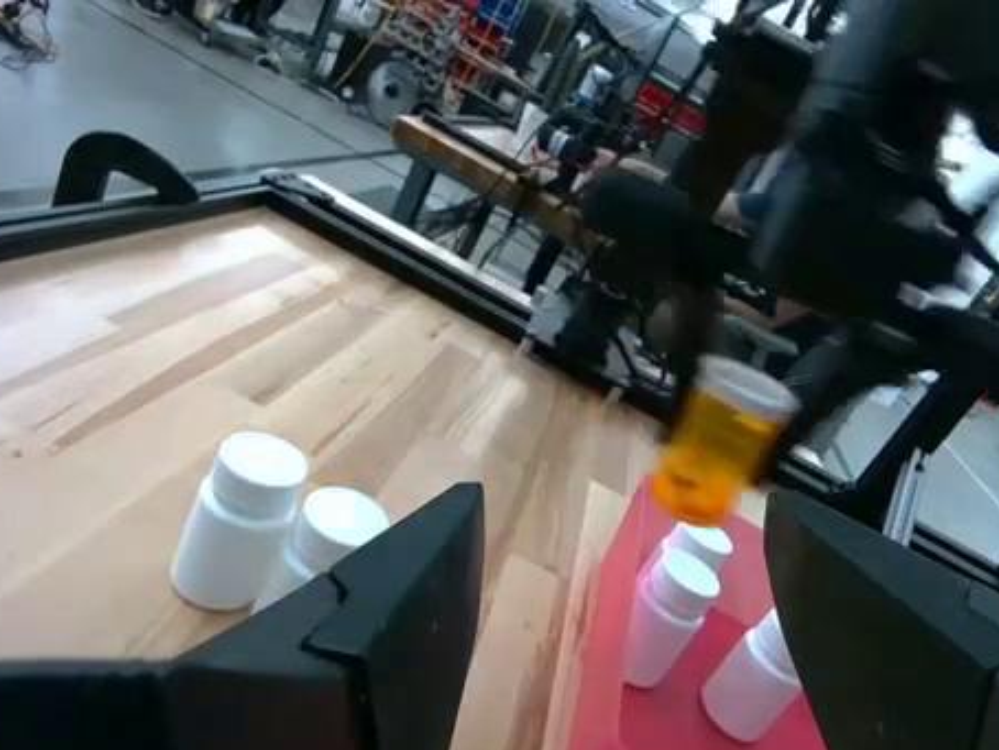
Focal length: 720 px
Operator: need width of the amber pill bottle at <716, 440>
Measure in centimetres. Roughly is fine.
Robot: 4 centimetres, roughly.
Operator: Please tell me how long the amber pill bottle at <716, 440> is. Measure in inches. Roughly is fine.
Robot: Maybe 3 inches.
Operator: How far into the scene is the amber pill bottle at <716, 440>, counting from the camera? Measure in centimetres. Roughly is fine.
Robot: Close to 30 centimetres.
